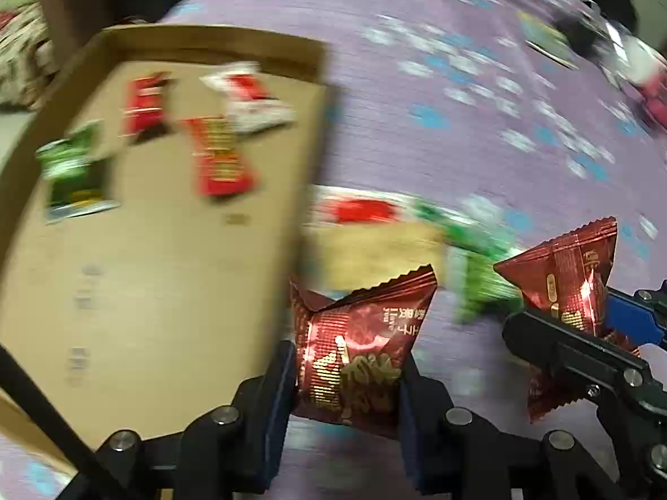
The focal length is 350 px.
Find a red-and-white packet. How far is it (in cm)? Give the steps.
Location: (354, 342)
Edge pixels: (363, 289), (367, 431)
Size in pixels = sqrt((367 - 363)**2 + (431 - 289)**2) = 142 px
Actual size ~ 4.2 cm
Distance = focal length * actual size / size in pixels = 350 * 4.2 / 142 = 10.4 cm
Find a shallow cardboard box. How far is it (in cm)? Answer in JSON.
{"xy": [138, 314], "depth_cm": 16.8}
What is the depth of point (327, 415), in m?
0.095
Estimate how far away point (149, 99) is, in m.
0.197
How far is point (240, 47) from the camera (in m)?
0.225
